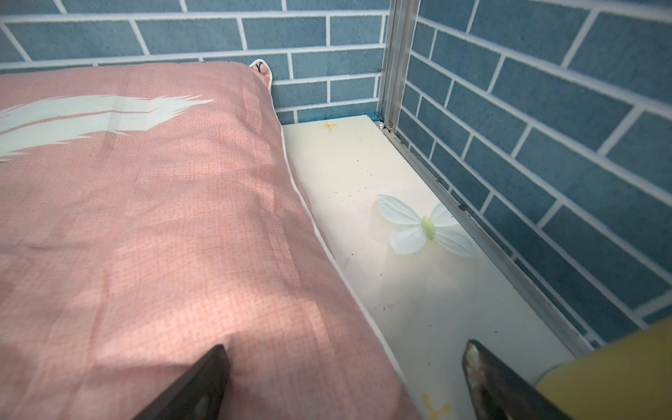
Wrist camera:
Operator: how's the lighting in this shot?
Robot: it's soft and uneven, with brighter patches and shadows across the fabric.
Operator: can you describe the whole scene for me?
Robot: a pink piece of bedding with a white feather print lies on the left, next to a pale surface with a white and green butterfly or flower design on it. blue brick-patterned walls meet in the corner behind, with a metal strip running along the edge. dark gripper tips poke in at the bottom, and part of something yellow shows at the lower right.
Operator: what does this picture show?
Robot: a pink feather-print cloth item resting on a pale surface in a corner with blue brick-pattern walls.
Operator: Where along the depth axis is the salmon cloth at 145,217, counting from the camera in centimetres?
Robot: 13.5
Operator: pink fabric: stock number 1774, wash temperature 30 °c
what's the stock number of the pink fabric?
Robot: it's 1774
